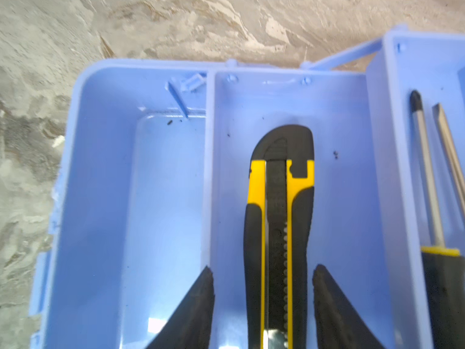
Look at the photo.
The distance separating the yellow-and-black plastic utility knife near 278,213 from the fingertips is 3.3 centimetres.
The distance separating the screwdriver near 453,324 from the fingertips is 7.7 centimetres.
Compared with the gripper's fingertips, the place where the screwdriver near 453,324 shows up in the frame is lower.
